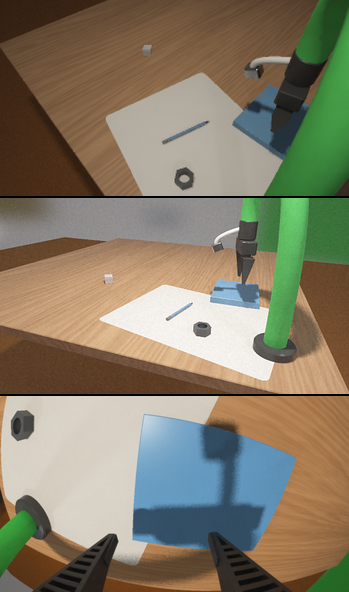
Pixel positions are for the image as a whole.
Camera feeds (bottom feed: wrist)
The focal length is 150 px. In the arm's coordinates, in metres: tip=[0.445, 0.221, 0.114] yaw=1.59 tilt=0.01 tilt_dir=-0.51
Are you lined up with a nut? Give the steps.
Nut: at (24, 425)
Spot straight below the gripper: (164, 502)
Offset right in the image ≈ -0.187 m
Offset up in the image ≈ 0.117 m
Image right, in the arm's axes = (cos(yaw), sin(yaw)) = (cos(1.59), sin(1.59)) = (-0.019, 1.000)
Image up, in the arm's axes = (-sin(yaw), cos(yaw)) = (-1.000, -0.019)
Move = offset right × image right + offset up × image up = -0.187 × (-0.019, 1.000) + 0.117 × (-1.000, -0.019) = (-0.113, -0.189) m
Target = tip + move = (0.445, 0.221) + (-0.113, -0.189) = (0.332, 0.032) m
Length of the move = √((-0.113)² + (-0.189)²) = 0.220 m
Lined up (within 0.02 m)? 0.220 ≥ 0.02, so no
